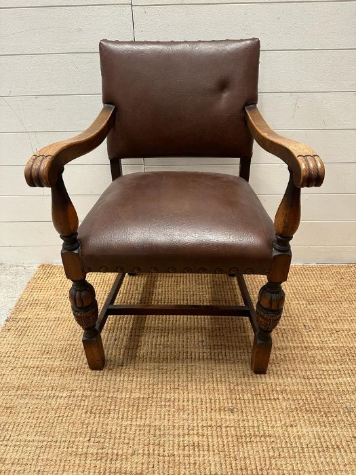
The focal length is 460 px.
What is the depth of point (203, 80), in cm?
139.0
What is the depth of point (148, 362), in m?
1.440
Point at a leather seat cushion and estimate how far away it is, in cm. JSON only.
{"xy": [177, 226], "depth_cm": 117.5}
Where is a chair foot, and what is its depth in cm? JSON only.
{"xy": [266, 324], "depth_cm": 126.9}
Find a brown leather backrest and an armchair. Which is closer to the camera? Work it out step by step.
Brown leather backrest: at (180, 96), depth ≈ 140.5 cm
Armchair: at (177, 201), depth ≈ 125.8 cm
Compare the depths: 125.8 < 140.5
Answer: armchair
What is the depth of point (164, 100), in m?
1.406
